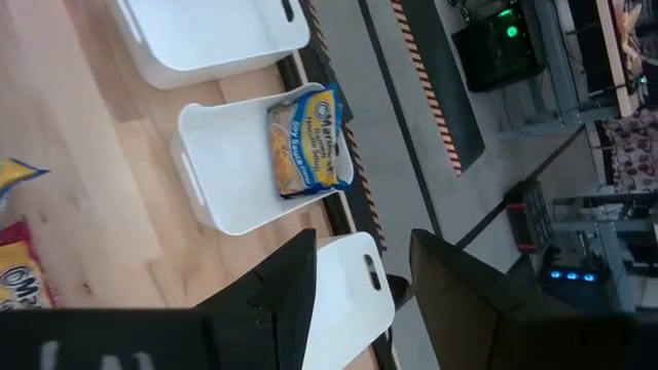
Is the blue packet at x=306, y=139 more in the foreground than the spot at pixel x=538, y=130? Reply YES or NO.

YES

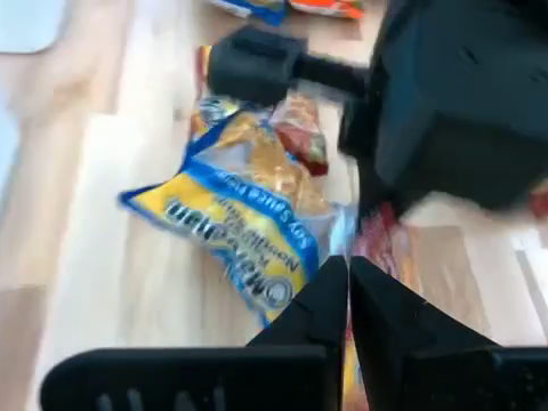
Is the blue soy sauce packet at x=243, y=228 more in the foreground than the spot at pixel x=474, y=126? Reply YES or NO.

NO

